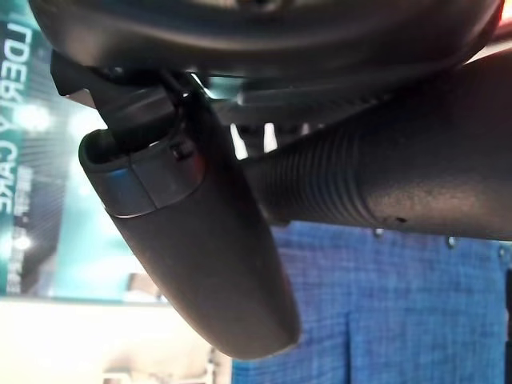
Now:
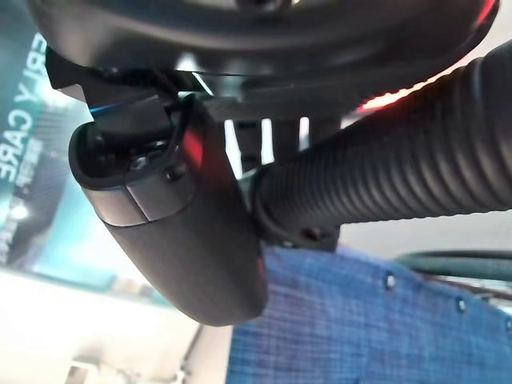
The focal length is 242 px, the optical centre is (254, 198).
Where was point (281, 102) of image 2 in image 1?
on the gripper
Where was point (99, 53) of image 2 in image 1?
on the gripper
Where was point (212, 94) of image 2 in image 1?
on the gripper
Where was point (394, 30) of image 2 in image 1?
on the gripper
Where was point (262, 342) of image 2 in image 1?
hidden
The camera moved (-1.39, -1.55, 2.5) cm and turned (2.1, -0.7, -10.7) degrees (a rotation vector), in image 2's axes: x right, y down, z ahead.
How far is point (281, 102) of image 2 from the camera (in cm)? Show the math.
Match in image 1: it moves with the camera, so can't triangulate
Depth ≈ 6.1 cm
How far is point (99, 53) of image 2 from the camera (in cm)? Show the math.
Match in image 1: it moves with the camera, so can't triangulate
Depth ≈ 4.5 cm
